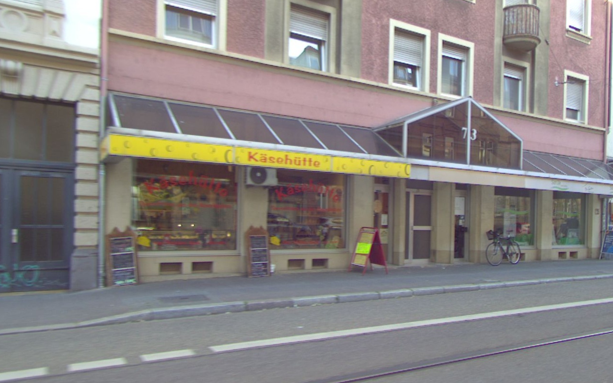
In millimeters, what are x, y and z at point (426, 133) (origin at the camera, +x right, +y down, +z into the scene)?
(3562, -1630, 13966)

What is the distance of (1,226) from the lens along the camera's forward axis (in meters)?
8.97

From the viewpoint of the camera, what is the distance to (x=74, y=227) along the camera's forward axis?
9.50 m

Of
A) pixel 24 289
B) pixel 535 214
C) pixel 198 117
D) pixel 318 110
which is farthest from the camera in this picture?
pixel 535 214

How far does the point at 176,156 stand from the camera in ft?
29.0

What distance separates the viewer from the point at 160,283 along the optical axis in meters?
9.49

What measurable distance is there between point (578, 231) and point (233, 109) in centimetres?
1487

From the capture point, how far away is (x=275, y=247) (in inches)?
462

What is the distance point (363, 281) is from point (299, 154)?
2.97 metres

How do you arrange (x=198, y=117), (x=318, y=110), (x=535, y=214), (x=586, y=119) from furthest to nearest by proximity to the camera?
(x=586, y=119), (x=535, y=214), (x=318, y=110), (x=198, y=117)

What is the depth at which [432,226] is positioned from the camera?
14618mm

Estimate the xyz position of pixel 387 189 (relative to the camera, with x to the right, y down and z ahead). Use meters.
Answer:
(2.40, -0.07, 13.76)

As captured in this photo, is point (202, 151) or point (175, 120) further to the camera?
point (175, 120)

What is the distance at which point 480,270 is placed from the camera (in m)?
12.4

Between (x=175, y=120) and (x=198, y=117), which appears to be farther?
(x=198, y=117)

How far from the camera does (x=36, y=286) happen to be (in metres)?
9.16

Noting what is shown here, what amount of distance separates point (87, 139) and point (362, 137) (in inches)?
247

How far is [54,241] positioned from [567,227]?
18.3m

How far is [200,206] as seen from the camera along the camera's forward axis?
12.9m

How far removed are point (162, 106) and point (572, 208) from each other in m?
15.6

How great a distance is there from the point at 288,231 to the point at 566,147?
1089 cm

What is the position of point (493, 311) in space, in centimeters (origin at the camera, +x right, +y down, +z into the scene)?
(304, 187, 748)

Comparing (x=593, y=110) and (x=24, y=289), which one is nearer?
(x=24, y=289)
